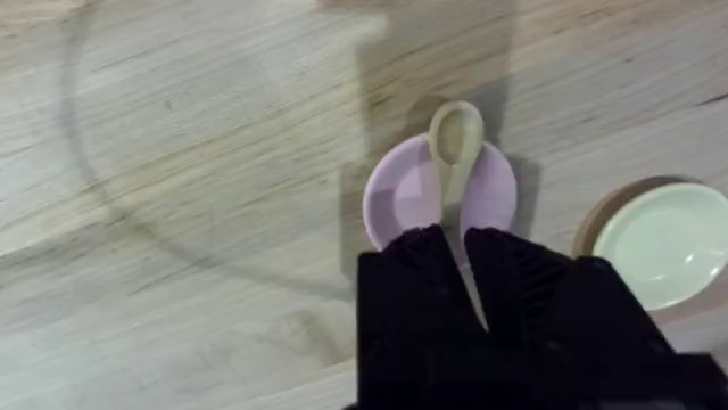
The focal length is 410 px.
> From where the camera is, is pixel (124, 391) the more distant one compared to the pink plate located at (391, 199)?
Yes
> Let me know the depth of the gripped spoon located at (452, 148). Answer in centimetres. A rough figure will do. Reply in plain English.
Relative to the camera, the gripped spoon located at (452, 148) sits at a depth of 20 centimetres.
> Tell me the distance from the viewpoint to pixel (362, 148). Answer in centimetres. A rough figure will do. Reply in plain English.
Looking through the camera, pixel (362, 148) is about 21 centimetres away.
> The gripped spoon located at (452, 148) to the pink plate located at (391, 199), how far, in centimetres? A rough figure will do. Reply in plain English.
Measured point to point, the gripped spoon located at (452, 148) and the pink plate located at (391, 199) are 4 centimetres apart.
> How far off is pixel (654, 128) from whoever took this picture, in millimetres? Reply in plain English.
The distance between the lens and pixel (654, 128) is 213 millimetres.
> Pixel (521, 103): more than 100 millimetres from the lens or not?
Yes
